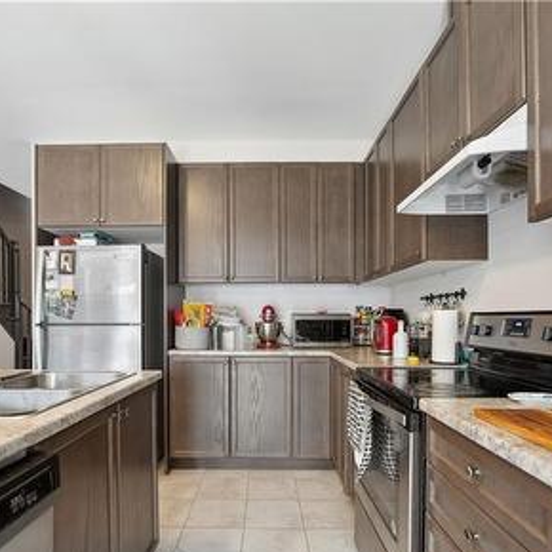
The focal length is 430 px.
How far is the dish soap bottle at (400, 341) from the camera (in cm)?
254.0
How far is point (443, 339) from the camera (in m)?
2.139
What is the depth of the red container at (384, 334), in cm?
291.8
